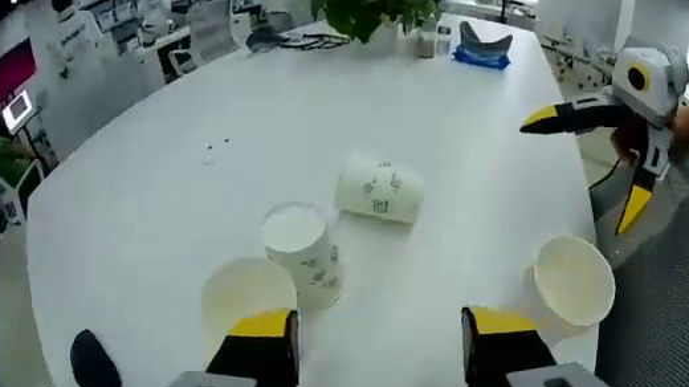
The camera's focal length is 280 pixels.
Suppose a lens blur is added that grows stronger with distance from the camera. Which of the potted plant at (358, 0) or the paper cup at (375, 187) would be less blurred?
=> The paper cup
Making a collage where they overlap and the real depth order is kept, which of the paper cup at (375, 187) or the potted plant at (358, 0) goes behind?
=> The potted plant
